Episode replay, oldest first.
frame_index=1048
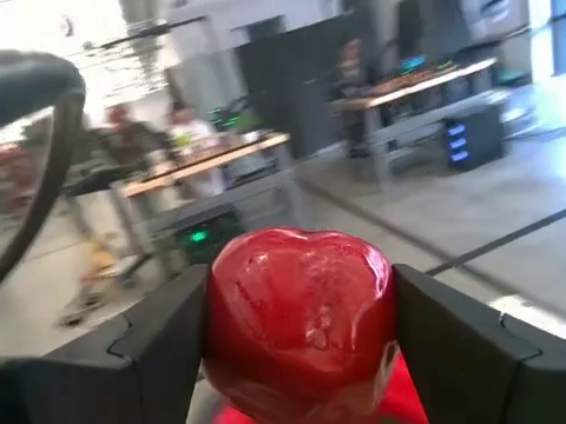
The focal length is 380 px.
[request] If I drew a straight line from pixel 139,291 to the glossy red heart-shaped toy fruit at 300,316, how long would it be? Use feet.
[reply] 11.2 feet
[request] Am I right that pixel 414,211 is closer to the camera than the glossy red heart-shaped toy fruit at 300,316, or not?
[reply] no
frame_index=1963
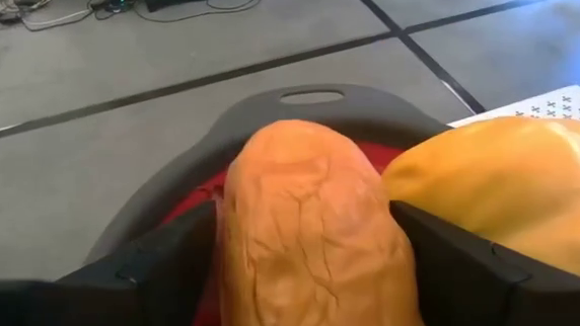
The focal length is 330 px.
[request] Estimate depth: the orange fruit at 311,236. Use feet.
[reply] 0.3 feet
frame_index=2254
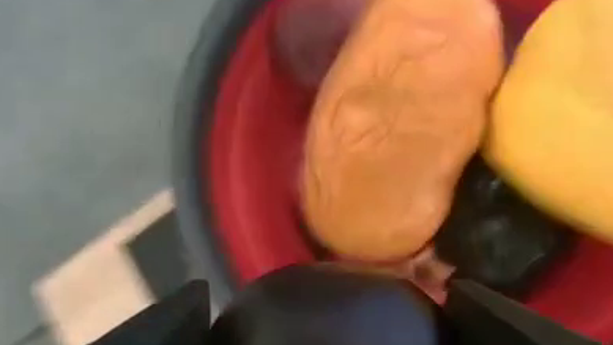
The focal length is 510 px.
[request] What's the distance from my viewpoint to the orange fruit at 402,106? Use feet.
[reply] 0.5 feet
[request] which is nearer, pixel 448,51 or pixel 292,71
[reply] pixel 448,51
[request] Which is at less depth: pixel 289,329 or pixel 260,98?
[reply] pixel 289,329
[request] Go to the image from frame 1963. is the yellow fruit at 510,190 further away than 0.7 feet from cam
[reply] no
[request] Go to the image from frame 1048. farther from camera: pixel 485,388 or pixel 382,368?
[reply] pixel 382,368
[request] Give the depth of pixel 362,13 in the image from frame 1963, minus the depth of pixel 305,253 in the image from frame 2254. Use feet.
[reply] 7.0 feet
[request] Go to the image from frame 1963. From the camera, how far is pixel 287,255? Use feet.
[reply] 0.3 feet
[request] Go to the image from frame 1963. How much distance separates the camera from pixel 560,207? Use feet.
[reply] 0.3 feet
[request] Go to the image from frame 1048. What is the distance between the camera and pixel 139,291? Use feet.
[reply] 10.5 feet
